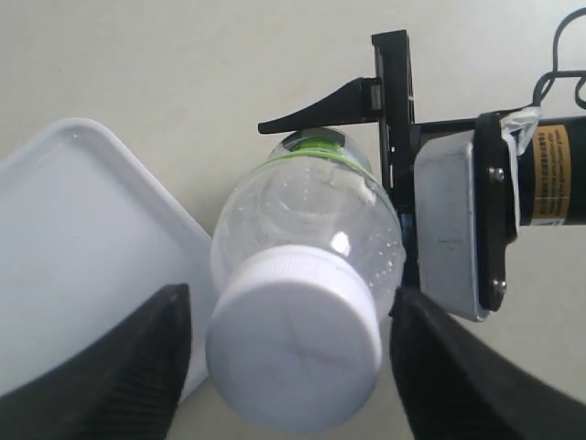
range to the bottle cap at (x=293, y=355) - 92 millimetres
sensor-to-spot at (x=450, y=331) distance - 93 millimetres
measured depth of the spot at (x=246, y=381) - 94 millimetres
